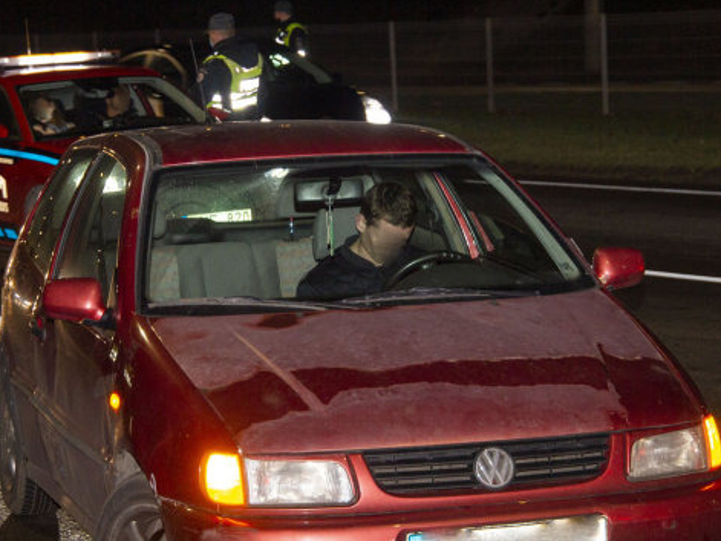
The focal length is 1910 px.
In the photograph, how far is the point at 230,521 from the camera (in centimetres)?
497

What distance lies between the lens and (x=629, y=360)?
5.48m

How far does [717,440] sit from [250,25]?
193 feet

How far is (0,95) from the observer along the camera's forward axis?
47.1 feet

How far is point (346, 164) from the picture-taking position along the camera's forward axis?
649 cm

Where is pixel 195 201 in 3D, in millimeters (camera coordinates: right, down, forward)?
(-573, -239, 6628)

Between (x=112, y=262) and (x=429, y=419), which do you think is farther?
(x=112, y=262)

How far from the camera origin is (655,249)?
14.7 meters

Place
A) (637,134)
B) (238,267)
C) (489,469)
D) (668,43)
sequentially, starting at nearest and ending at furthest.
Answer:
(489,469)
(238,267)
(637,134)
(668,43)

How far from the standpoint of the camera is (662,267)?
13.6 m

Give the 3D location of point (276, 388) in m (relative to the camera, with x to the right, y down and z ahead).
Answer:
(-0.23, 0.32, 5.24)

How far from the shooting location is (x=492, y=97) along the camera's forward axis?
31.8m

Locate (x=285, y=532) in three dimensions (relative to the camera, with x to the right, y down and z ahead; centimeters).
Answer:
(-19, 68, 492)

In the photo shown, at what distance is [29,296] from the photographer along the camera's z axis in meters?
6.96

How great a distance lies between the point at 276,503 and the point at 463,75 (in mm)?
27994

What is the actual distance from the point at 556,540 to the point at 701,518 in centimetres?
45

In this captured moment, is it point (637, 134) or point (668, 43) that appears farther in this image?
point (668, 43)

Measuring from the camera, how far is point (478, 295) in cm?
607

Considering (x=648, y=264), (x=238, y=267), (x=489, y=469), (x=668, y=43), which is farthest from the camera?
(x=668, y=43)

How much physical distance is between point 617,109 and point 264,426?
25283 millimetres

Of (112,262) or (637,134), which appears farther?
(637,134)

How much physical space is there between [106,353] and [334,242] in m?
1.19

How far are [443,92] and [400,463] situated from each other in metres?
28.0
